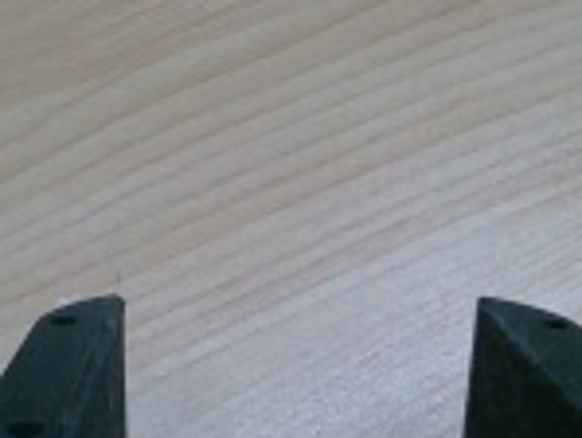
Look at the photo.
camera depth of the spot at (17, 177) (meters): 0.17
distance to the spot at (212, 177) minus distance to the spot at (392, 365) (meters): 0.03
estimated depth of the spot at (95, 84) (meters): 0.20
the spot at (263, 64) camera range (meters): 0.21
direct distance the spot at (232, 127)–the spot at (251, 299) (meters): 0.05
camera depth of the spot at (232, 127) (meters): 0.19
